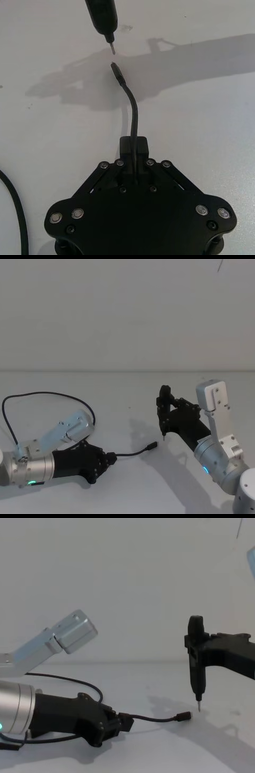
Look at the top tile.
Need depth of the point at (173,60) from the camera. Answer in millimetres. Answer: The depth of the point at (173,60) is 241 mm.
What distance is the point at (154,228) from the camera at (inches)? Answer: The distance from the camera to the point at (154,228) is 3.6 in.
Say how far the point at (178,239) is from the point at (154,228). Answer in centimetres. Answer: Measured in 3D, the distance from the point at (178,239) to the point at (154,228) is 1.1 cm.
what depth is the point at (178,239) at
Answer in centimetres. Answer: Looking through the camera, the point at (178,239) is about 8.6 cm away.
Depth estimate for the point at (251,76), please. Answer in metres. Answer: Along the camera's viewing axis, the point at (251,76) is 0.209 m out.
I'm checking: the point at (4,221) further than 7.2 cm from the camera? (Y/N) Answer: Y
